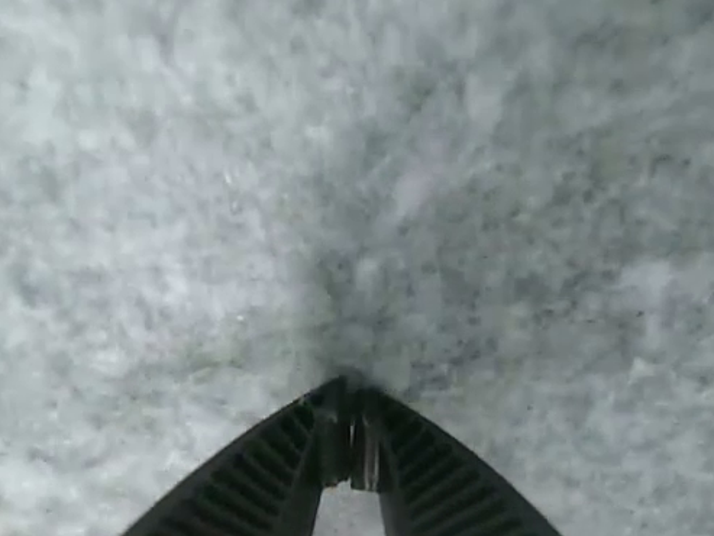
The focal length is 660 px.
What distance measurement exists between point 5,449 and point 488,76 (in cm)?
10.9

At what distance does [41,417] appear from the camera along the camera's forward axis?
0.122 metres

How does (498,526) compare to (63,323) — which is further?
(63,323)

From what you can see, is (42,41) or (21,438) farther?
(21,438)

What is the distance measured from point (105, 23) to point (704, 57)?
0.086 m

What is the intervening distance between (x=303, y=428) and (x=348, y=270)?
0.027 metres

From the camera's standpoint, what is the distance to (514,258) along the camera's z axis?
0.343ft

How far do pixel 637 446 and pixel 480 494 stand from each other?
0.129 feet

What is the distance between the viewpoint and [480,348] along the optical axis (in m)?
0.110

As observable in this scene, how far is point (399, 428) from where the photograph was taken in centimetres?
10.6

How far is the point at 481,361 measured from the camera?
0.111 m

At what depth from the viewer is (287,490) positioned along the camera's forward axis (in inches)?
3.75

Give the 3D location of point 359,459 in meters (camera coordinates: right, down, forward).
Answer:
(0.000, 0.033, 0.111)

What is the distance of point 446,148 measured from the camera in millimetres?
100

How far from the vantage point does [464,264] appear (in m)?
0.105

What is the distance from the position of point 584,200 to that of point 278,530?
0.066 metres

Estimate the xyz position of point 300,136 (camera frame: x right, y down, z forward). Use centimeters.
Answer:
(-0.9, -2.0, 10.2)

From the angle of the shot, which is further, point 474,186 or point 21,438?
point 21,438

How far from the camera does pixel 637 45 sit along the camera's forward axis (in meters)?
0.092

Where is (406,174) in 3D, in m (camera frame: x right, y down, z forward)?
(0.008, -0.014, 0.102)

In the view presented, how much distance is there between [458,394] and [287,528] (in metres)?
0.038
